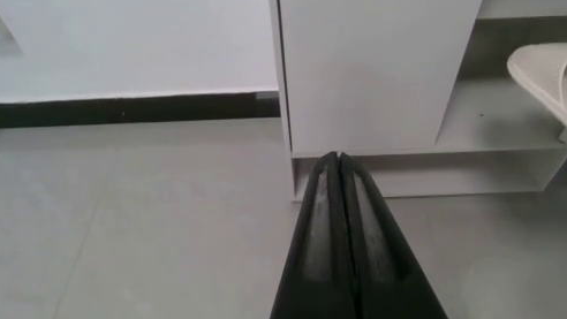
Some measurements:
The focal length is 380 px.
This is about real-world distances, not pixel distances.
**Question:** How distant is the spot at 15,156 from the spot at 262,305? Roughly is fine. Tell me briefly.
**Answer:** Looks like 58 cm.

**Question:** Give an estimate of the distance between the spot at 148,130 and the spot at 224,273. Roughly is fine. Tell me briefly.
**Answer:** The distance is about 36 cm.

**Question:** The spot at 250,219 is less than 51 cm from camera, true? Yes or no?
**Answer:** no

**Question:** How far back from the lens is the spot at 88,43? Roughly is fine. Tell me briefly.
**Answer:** 68 cm from the camera.

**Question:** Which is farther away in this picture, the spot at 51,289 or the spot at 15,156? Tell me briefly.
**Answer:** My answer is the spot at 15,156.

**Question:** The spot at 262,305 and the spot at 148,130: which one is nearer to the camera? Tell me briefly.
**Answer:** Looks like the spot at 262,305.

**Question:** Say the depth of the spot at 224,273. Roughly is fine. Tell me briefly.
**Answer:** Looks like 58 cm.

